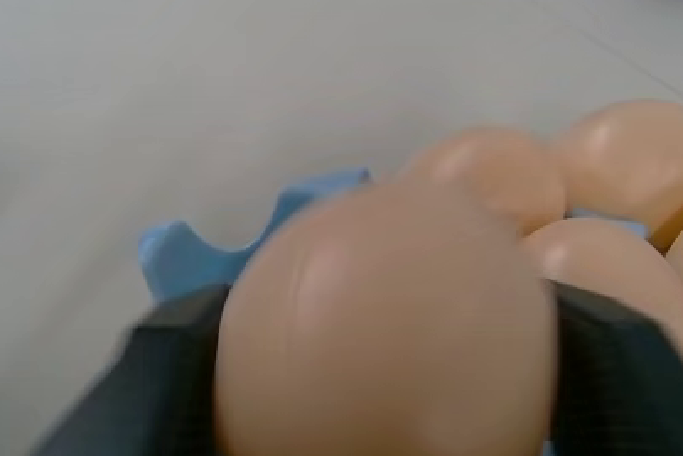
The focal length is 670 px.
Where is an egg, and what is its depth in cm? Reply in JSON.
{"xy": [385, 358], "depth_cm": 6.9}
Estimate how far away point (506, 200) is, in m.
0.156
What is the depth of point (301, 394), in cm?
7.0
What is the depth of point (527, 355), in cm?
7.4
